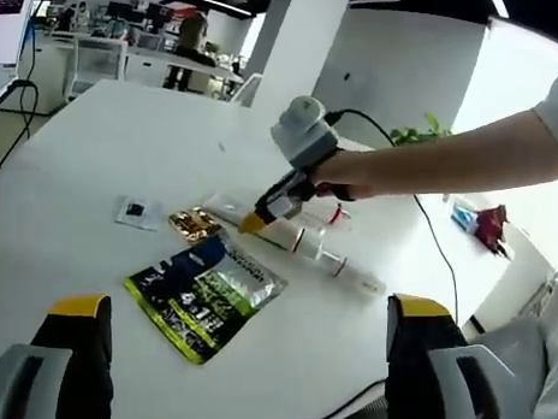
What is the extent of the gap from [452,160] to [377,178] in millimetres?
94

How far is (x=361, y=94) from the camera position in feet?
10.02

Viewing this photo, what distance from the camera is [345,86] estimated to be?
325.1cm

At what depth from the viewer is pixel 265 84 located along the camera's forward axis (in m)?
2.72

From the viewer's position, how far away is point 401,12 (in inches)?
93.34

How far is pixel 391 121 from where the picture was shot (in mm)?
2719

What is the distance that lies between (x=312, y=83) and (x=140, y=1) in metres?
4.33

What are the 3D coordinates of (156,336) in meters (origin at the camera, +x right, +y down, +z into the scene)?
(-0.107, 0.120, 0.194)

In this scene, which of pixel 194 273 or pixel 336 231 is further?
pixel 336 231

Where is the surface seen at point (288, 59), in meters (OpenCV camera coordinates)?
(0.144, -1.735, 2.612)

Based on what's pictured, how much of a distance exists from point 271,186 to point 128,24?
5.38m

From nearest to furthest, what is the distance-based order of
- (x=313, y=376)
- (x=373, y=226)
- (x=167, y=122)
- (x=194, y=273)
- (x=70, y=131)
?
(x=313, y=376), (x=194, y=273), (x=70, y=131), (x=373, y=226), (x=167, y=122)

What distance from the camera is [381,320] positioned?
326 millimetres

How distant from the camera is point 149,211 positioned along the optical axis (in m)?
0.33

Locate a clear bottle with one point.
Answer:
(332, 257)

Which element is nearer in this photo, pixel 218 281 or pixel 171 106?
pixel 218 281

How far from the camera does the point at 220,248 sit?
326 mm

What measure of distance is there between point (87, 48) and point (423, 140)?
2230mm
